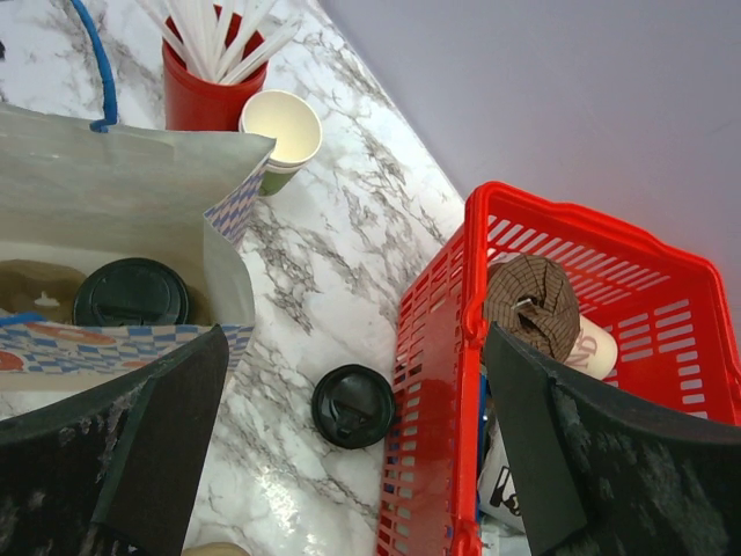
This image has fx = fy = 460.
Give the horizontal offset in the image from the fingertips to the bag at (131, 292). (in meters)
0.192 m to the left, roughly.

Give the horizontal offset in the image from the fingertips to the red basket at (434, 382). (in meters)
0.065 m to the right, roughly.

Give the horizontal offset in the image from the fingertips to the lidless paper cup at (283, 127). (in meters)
0.090 m to the left, roughly.

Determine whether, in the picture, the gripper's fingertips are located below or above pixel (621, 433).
The gripper's fingertips appear above pixel (621, 433) in the picture.

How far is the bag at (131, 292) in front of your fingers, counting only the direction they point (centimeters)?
15.3 cm ahead.

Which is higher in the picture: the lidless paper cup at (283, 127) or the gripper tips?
The lidless paper cup at (283, 127) is higher in the picture.

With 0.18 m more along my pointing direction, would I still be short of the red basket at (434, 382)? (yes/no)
No

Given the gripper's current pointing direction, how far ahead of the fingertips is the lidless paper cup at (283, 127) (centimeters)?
Around 36.6 cm forward.

